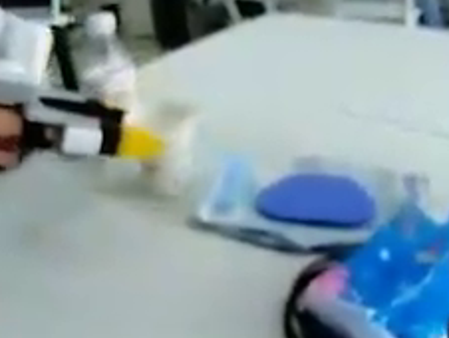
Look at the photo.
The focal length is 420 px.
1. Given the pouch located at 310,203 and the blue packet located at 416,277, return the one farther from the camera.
pouch
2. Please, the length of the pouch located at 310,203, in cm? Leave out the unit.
11.1
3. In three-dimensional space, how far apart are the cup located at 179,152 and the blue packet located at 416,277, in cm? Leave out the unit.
26.0
